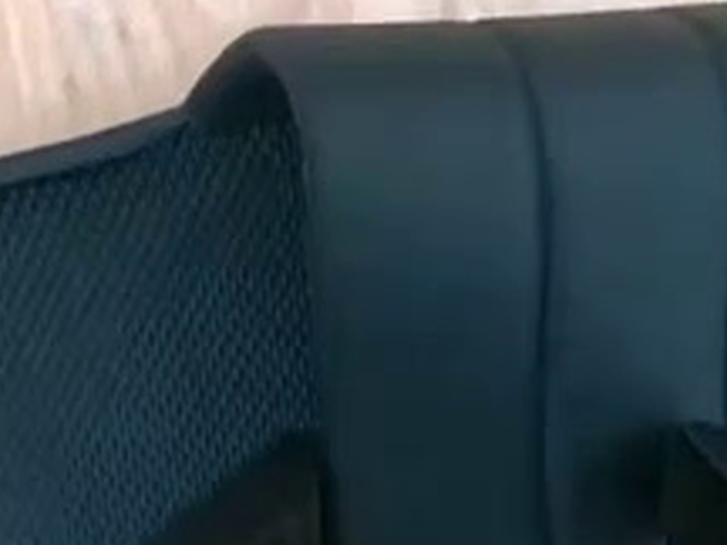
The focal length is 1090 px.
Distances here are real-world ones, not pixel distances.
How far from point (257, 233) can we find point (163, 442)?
2.9 cm

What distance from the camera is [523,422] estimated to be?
0.114m

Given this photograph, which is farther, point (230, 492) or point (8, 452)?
point (8, 452)

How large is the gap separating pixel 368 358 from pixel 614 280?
2.8 cm

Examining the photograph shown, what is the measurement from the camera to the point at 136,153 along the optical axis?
0.432 feet

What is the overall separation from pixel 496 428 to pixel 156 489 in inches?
1.88

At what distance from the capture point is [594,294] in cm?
11.4

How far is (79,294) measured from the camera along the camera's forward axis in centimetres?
13.4

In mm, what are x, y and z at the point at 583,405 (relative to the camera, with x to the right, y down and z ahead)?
(24, 14, 115)

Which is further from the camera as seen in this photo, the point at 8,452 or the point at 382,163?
the point at 8,452

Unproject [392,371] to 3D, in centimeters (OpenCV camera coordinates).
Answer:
(0.3, 1.0, 11.0)

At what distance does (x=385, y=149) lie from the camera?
0.108 metres

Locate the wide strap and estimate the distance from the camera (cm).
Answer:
(536, 348), 11.3 cm

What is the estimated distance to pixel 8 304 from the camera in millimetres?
133

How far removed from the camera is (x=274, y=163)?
0.433 feet

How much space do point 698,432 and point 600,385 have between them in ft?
0.049

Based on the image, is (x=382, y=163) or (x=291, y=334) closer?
(x=382, y=163)

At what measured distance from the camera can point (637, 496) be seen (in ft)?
0.388
